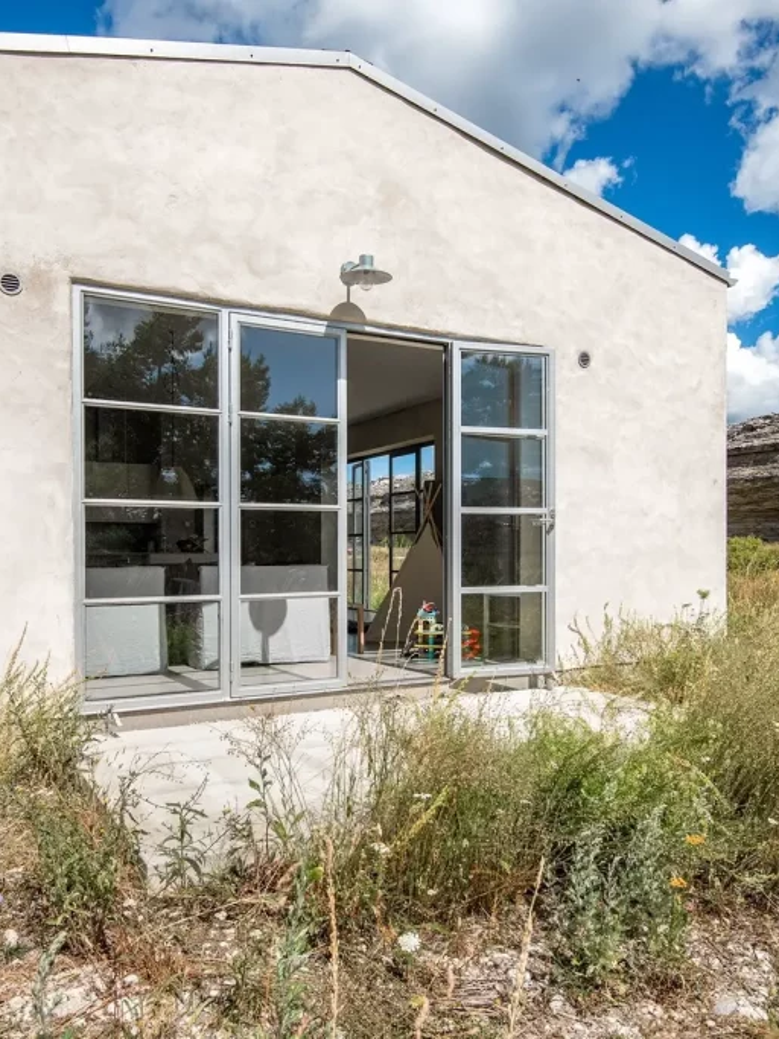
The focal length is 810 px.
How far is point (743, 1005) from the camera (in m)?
1.992
